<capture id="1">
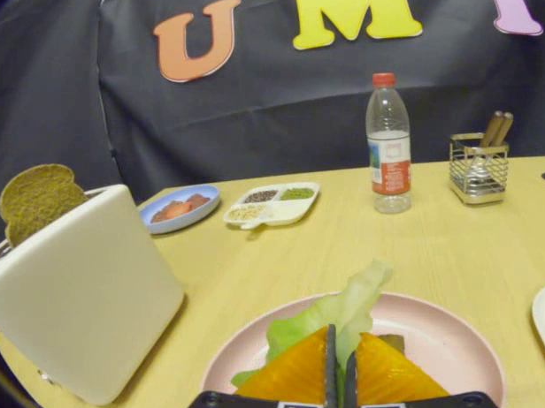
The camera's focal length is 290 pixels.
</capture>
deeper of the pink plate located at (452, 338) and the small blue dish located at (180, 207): The small blue dish
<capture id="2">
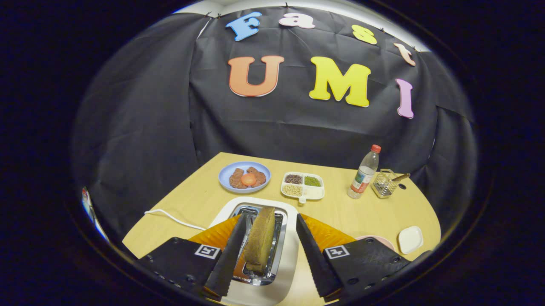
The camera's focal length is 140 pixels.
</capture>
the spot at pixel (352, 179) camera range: 22.5 inches
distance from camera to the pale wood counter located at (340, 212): 14.9 inches
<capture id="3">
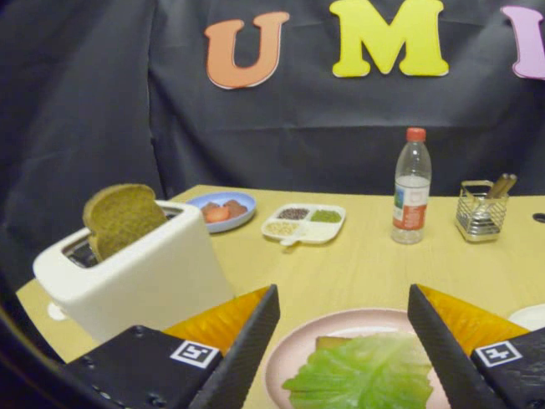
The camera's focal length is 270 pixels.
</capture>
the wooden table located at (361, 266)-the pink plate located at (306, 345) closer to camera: The pink plate
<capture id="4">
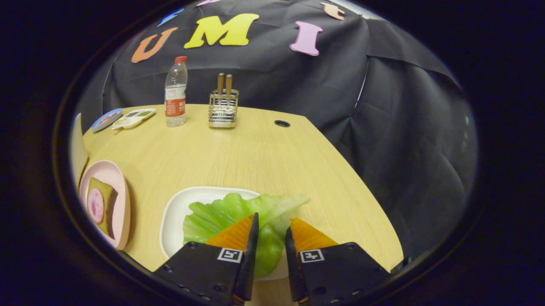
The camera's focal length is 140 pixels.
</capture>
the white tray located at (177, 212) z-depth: 4.8 inches
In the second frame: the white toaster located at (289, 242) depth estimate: 5.5 inches
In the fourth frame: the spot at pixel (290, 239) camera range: 3.7 inches
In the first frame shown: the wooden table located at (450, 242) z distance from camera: 11.8 inches
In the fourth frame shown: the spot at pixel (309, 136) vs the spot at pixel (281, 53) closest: The spot at pixel (309, 136)
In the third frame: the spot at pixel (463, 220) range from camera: 16.8 inches
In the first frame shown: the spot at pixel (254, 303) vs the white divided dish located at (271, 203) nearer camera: The spot at pixel (254, 303)
